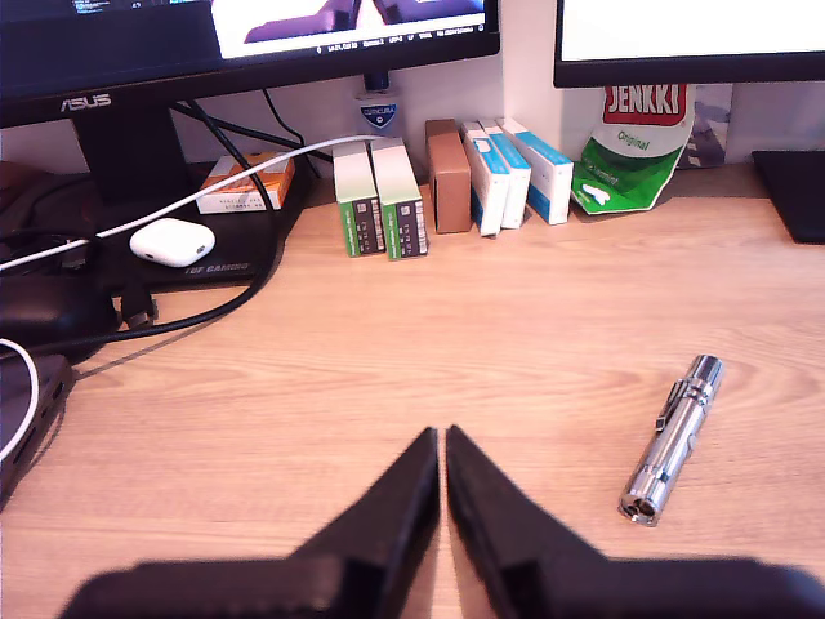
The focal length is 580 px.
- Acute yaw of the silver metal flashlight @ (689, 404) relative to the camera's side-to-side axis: 54°
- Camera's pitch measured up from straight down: 57°
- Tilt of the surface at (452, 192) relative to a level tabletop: 90°
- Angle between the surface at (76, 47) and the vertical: 1°
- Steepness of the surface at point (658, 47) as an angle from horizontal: 85°
